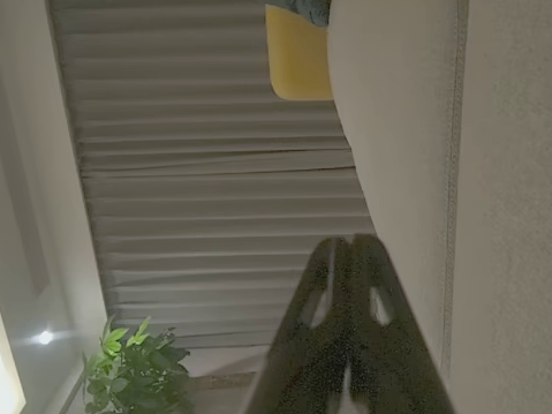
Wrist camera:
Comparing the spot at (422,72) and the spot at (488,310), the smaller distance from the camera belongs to the spot at (488,310).
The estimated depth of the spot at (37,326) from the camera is 4236 mm.
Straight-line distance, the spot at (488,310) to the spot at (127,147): 3977 mm.
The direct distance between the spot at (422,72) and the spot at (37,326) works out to 4157 mm.
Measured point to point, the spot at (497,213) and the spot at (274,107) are 3707 mm apart.
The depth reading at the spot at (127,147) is 4107 mm.
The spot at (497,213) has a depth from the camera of 305 mm.
